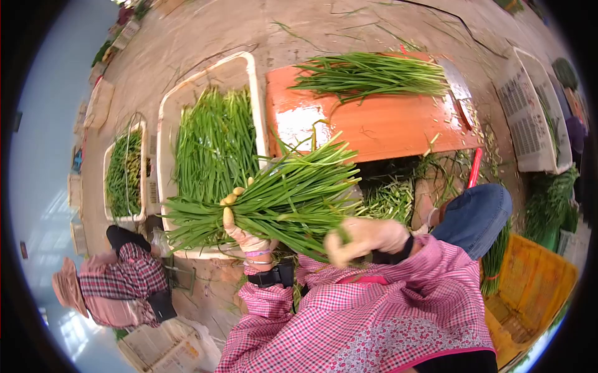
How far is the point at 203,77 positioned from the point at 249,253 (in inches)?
26.38

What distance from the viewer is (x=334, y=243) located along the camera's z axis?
27.5 centimetres

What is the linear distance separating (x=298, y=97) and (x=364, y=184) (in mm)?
435

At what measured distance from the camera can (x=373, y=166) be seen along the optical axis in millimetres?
760

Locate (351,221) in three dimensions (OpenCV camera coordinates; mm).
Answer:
(76, 65, 295)

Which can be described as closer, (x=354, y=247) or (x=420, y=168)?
(x=354, y=247)

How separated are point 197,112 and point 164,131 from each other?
0.164 m

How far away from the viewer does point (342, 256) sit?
0.265m

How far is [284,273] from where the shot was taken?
379 millimetres

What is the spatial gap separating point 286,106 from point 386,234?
499 mm

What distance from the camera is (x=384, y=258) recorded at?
0.331 metres

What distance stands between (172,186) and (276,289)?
1.918 feet

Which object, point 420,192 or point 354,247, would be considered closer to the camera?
point 354,247

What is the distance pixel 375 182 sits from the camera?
0.752 meters

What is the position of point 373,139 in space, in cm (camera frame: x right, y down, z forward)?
(20.5, -11.9, 53.4)

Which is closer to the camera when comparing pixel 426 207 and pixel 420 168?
pixel 426 207

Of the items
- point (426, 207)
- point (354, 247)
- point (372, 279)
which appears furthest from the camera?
point (426, 207)

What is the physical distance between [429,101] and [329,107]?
342mm

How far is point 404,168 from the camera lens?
74.2 centimetres

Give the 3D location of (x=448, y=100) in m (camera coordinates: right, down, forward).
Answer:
(0.500, -0.274, 0.483)

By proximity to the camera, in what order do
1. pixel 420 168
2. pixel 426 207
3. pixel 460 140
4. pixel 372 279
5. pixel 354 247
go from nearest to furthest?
pixel 354 247 < pixel 372 279 < pixel 460 140 < pixel 426 207 < pixel 420 168

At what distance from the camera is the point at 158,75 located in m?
1.120

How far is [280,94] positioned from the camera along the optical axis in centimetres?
60.1
